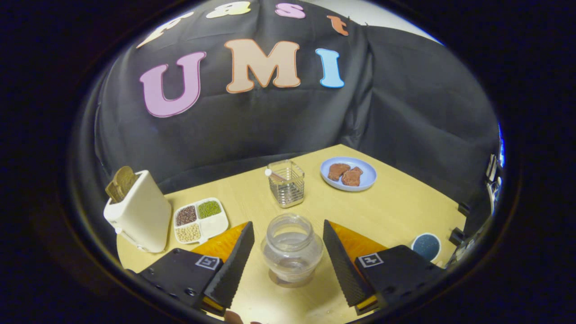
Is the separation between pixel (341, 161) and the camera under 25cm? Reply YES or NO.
NO

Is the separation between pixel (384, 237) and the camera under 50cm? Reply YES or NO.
YES

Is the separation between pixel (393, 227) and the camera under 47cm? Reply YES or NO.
YES

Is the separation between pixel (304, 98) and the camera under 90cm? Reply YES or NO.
YES

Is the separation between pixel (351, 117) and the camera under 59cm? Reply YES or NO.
NO

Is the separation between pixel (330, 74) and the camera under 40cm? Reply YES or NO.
NO

